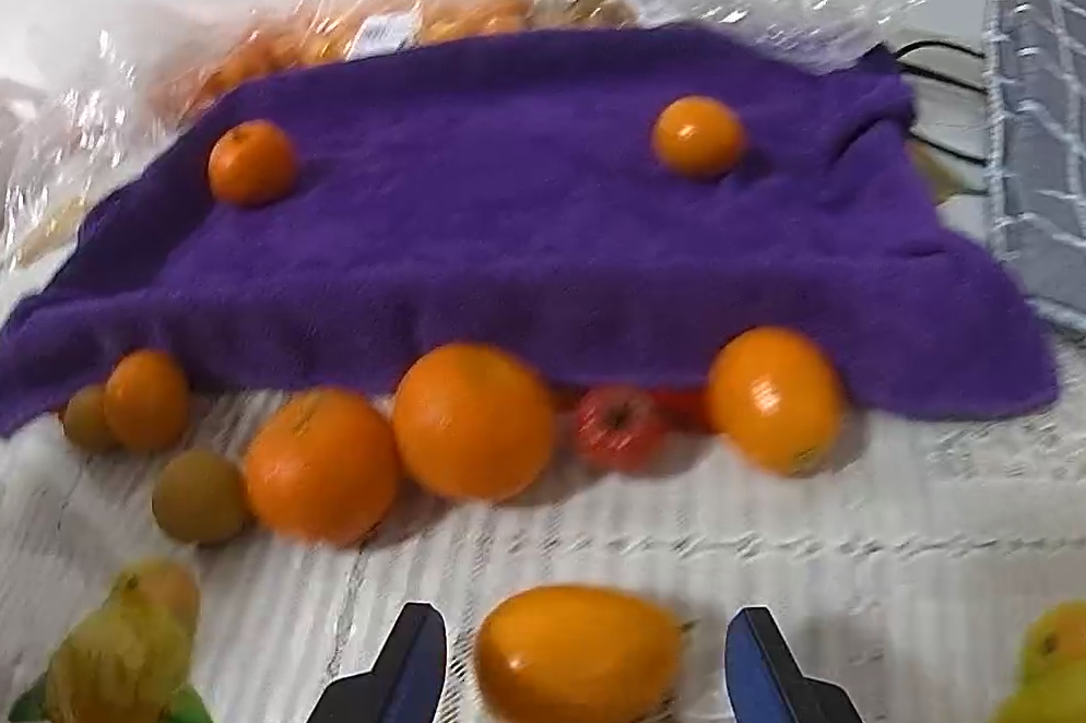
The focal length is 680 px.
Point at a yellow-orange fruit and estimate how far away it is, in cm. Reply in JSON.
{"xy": [578, 664], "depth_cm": 11.7}
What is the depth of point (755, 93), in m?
0.278
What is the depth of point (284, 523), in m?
0.152
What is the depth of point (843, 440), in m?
0.171
